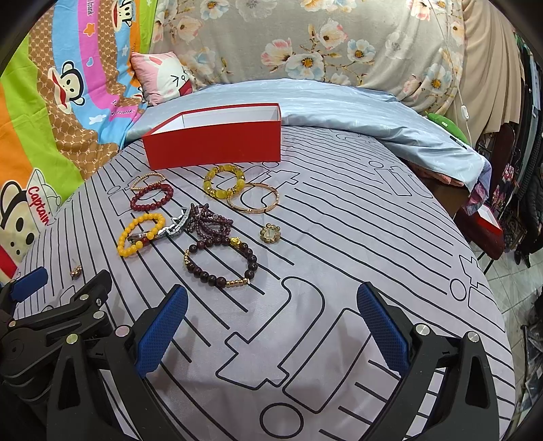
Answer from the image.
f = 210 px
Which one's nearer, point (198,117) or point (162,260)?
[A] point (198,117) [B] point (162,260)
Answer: [B]
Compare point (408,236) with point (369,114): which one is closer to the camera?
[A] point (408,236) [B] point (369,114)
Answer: [A]
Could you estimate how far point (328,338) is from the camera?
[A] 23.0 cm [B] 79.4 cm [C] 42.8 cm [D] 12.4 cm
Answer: [D]
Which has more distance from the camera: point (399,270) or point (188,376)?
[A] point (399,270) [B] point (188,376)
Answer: [A]
